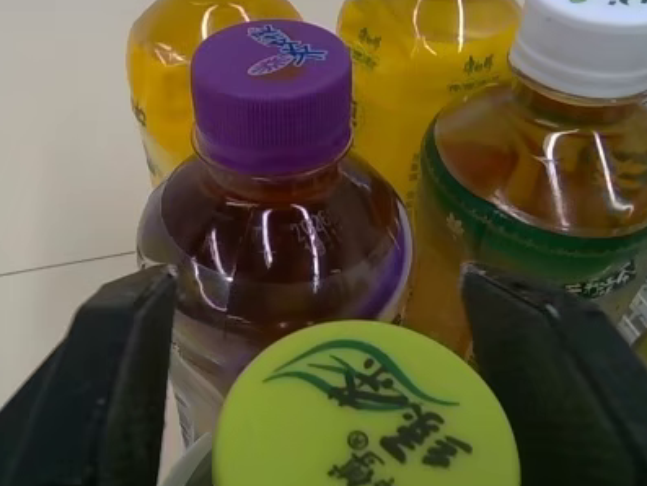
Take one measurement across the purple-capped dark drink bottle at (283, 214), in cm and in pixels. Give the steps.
Physical size: about 5.6 cm
Opposite edges: (139, 251), (392, 188)
Apparent size = sqrt((392 - 139)^2 + (251 - 188)^2) = 261 px
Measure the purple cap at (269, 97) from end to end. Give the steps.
Physical size: about 2.7 cm
Opposite edges: (193, 97), (349, 97)
Apparent size = 349 - 193 = 156 px
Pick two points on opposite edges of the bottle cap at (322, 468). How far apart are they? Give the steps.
Physical size: about 3.2 cm
Opposite edges: (214, 468), (517, 468)
Apparent size = 517 - 214 = 303 px
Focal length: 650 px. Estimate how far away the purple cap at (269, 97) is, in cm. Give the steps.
Distance = focal length * physical size / apparent size = 650 * 2.7 / 156 = 11.3 cm
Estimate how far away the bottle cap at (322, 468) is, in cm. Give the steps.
Distance = focal length * physical size / apparent size = 650 * 3.2 / 303 = 6.9 cm
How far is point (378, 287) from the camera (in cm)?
12.8
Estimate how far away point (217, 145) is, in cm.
11.4
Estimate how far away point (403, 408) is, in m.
0.074
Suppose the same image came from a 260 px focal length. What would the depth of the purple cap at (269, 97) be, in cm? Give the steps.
Distance = focal length * physical size / apparent size = 260 * 2.7 / 156 = 4.5 cm
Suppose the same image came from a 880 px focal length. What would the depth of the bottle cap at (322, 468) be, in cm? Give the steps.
Distance = focal length * physical size / apparent size = 880 * 3.2 / 303 = 9.3 cm
